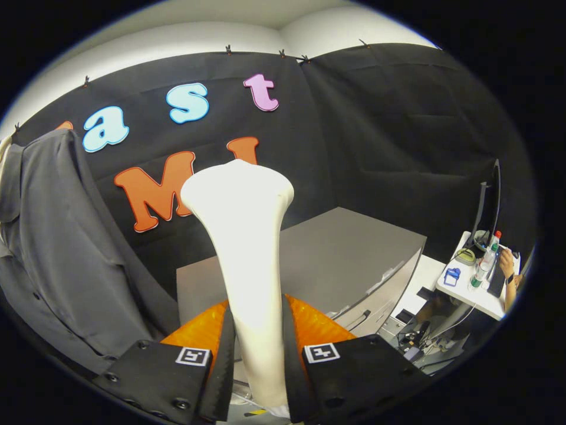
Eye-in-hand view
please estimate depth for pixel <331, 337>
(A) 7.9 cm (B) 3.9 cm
A
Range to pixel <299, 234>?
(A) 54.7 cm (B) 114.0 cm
A
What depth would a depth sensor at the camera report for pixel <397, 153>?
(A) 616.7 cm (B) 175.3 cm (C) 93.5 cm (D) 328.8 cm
C
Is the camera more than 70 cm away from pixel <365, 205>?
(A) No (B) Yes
B
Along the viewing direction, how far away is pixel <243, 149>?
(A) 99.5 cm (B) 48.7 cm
A
